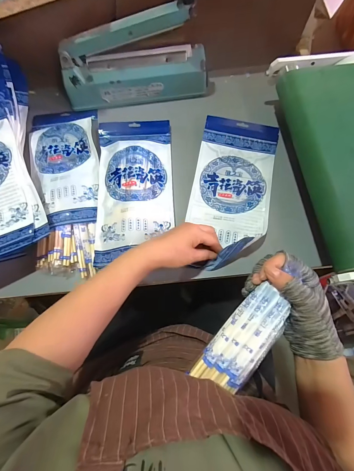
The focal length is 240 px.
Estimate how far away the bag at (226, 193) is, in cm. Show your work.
Opposite edges: (237, 120), (210, 271)
Physical span ≈ 28.7 cm
Span in pixels = √((237 - 210)² + (271 - 120)²) = 153 px
Depth = focal length · physical span / span in pixels = 240 · 28.7 / 153 = 45.0 cm
